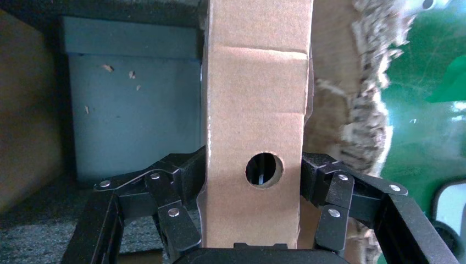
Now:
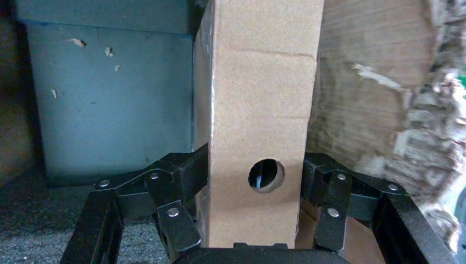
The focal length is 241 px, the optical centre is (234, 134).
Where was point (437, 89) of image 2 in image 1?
[364, 94]
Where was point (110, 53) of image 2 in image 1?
[132, 76]
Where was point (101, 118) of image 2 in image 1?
[124, 130]
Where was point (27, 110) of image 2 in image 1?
[64, 123]
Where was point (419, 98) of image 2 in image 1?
[356, 101]
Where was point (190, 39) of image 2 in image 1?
[199, 63]
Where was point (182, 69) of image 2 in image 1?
[191, 88]
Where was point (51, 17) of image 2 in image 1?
[88, 49]
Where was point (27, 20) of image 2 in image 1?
[70, 52]
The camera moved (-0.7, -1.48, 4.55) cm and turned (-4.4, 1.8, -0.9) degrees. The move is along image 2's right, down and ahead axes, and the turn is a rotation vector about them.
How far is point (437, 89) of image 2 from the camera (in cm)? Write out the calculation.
In image 1: (364, 94)
Lens distortion: small
With the camera's turn undone = (364, 94) rotated by (4.4, -1.8, 0.9) degrees = (357, 78)
Shift in x = 357 - 437 = -80 px
Pixels from centre = 357 - 234 = 123 px
Depth = (focal length * move right - pixels from centre * move ahead) / shift = (241 * (-0.7) - 123 * 4.55) / (-80) = (-168.7 - 559.65) / (-80) = -728.35 / (-80) = 9.1 cm
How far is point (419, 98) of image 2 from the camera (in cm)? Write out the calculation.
In image 1: (356, 101)
Lens distortion: small
With the camera's turn undone = (356, 101) rotated by (4.4, -1.8, 0.9) degrees = (349, 84)
Shift in x = 349 - 419 = -70 px
Pixels from centre = 349 - 234 = 115 px
Depth = (focal length * move right - pixels from centre * move ahead) / shift = (241 * (-0.7) - 115 * 4.55) / (-70) = (-168.7 - 523.25) / (-70) = -691.95 / (-70) = 9.9 cm
